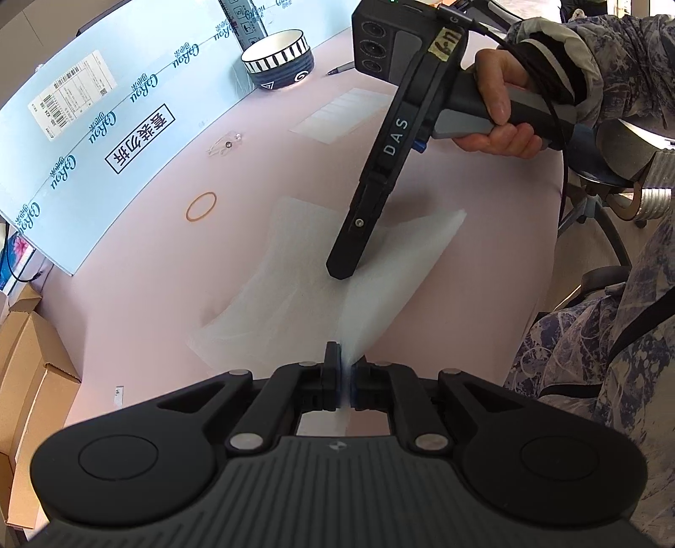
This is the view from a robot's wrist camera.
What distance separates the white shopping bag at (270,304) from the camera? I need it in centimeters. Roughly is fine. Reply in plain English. About 23 cm from the camera.
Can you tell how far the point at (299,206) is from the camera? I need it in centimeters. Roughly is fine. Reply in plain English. Estimated at 28 cm.
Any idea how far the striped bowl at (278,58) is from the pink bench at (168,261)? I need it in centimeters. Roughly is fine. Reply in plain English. About 35 cm apart.
